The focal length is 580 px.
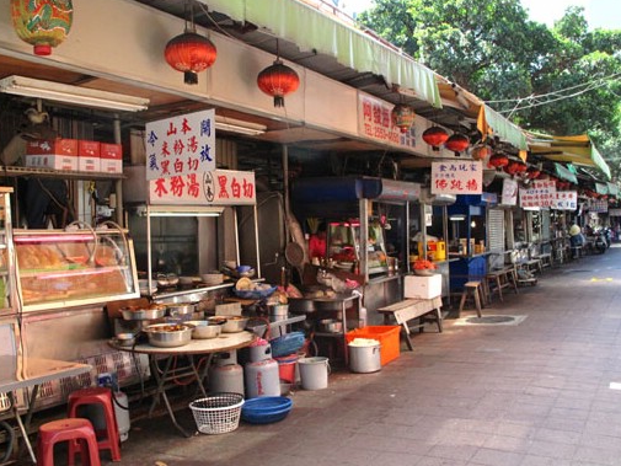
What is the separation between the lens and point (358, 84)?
7651 mm

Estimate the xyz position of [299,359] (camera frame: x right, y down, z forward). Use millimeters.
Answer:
(-135, 1531, 7051)

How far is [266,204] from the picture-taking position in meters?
8.86

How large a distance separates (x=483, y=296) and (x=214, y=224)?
25.3 feet

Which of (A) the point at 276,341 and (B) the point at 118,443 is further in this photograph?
(A) the point at 276,341

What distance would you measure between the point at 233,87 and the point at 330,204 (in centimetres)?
411

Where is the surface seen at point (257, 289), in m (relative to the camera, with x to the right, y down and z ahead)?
(-0.66, 0.71, 7.31)

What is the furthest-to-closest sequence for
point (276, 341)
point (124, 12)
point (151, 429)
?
point (276, 341) → point (151, 429) → point (124, 12)

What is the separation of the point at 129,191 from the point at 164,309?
145cm

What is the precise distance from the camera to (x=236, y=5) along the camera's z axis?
3.95 m

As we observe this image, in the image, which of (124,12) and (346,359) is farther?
(346,359)

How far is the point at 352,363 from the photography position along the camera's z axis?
756 centimetres

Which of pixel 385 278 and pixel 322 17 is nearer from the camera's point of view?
pixel 322 17

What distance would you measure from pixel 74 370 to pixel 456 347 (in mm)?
6312

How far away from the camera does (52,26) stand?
353 centimetres

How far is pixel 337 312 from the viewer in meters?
8.35

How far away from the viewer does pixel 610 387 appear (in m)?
6.46

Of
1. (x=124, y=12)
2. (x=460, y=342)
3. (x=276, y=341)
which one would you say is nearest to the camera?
(x=124, y=12)

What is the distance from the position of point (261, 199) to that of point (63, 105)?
3.65 metres

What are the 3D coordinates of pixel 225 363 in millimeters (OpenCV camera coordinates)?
(-896, 1375, 6139)

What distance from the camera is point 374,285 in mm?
9654

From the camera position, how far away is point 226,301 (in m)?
7.28

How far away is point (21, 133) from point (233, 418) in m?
3.29
